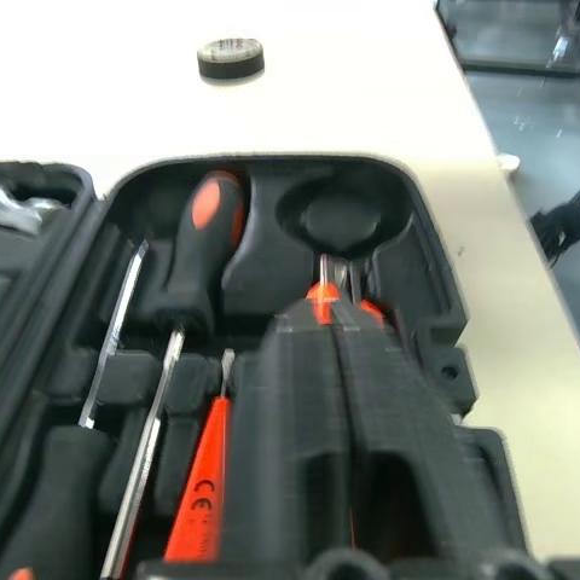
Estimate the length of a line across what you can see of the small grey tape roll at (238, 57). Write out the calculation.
Real size ≈ 4.9 cm
Edge pixels: (198, 61), (262, 56)
Size in the image = √((262 − 198)² + (61 − 56)²) = 64 px
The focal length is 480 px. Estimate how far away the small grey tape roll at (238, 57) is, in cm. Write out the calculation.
Distance = focal length × real size / size in the image = 480 × 4.9 / 64 = 36.8 cm
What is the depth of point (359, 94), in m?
0.331
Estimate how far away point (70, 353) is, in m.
0.161
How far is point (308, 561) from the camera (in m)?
0.054
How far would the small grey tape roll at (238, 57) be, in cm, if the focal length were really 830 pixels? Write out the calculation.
Distance = focal length × real size / size in the image = 830 × 4.9 / 64 = 63.5 cm
